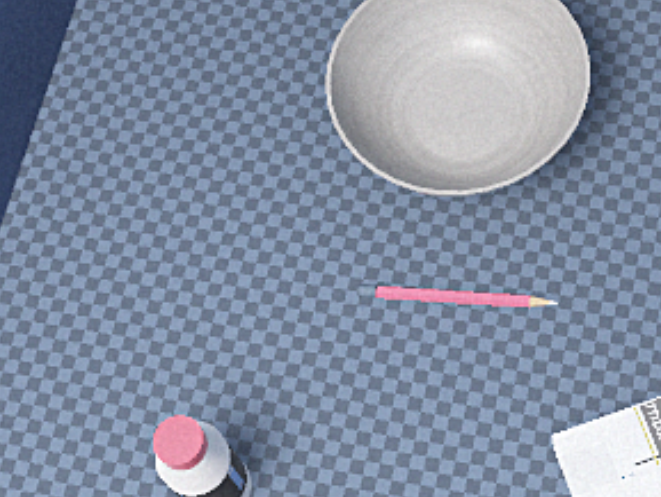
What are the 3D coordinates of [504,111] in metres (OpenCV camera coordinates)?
(0.124, -0.098, 1.090)

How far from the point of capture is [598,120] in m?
1.08

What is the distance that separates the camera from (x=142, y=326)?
3.512ft

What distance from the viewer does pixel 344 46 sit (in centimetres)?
107.6

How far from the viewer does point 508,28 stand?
109.6 centimetres

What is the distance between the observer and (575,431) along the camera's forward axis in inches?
38.17

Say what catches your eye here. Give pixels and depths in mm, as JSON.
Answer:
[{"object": "bowl", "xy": [458, 79], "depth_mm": 1106}, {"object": "pencil", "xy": [451, 296], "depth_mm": 1035}]

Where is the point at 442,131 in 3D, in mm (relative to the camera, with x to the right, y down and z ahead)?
(80, -83, 1091)

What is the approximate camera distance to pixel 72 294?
108.9 centimetres

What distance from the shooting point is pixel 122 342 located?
42.05 inches

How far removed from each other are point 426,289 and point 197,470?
209mm

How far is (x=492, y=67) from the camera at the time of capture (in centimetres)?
110.4
